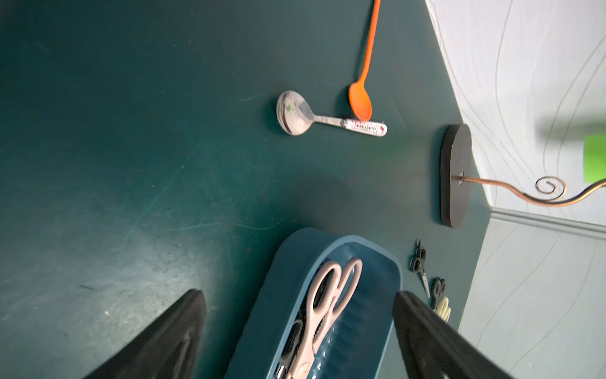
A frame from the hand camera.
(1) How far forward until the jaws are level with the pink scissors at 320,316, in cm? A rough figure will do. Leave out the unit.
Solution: 8
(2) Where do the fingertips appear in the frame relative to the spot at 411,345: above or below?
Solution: above
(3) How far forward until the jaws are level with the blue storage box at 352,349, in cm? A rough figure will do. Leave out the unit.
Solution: 8
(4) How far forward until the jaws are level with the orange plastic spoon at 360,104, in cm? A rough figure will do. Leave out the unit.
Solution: 20
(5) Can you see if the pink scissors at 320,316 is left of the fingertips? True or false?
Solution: false
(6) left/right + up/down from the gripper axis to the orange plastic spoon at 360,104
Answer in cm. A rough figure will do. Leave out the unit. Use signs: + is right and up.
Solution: (+7, +5)
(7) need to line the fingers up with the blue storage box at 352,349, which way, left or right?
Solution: right
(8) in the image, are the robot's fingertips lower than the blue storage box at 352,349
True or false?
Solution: false
